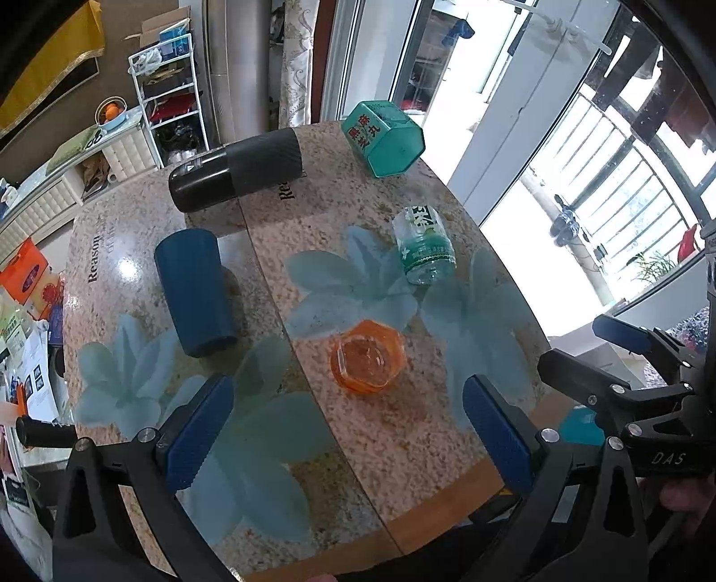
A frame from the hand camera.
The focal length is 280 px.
What's the camera depth reading for the dark blue cup at [194, 287] in inches? Return JSON.
Answer:
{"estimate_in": 8.9}
whats closer to the camera the spot at pixel [353, 64] or the teal hexagonal tin at [382, 137]
Return JSON.
Answer:
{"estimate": "teal hexagonal tin at [382, 137]"}
how much further back is the black tumbler at [235, 168] compared to the speckled table at [402, 448]
I need it in inches. Return JSON.
Answer:
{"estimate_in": 1.5}
What's the spatial distance between the speckled table at [402, 448] and the dark blue cup at [194, 287] in inches? Return JSON.
Answer:
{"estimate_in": 10.3}
